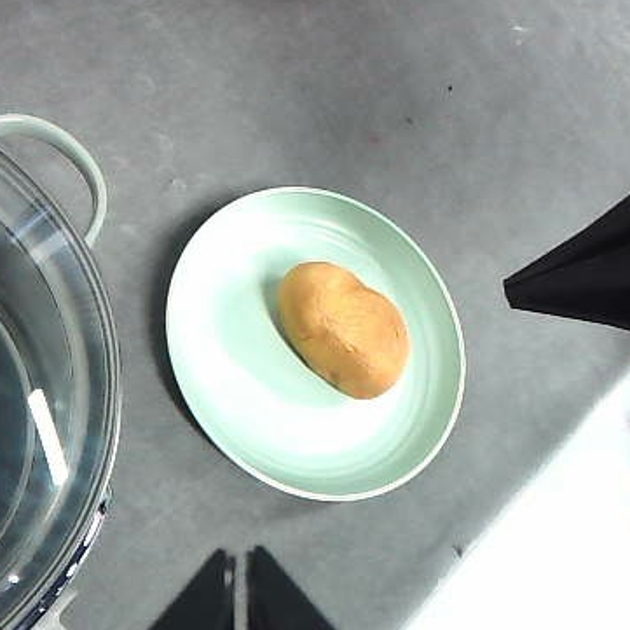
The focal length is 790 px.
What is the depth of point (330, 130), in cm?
57.3
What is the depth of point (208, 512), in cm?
46.5
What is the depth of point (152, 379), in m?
0.475
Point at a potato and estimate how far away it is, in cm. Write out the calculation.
Position in the image: (342, 327)
Opposite edges: (280, 285), (401, 370)
Apparent span = √((401 - 280)² + (370 - 285)²) = 148 px
True span ≈ 9.2 cm
Depth = focal length · true span / apparent span = 790 · 9.2 / 148 = 49.1 cm
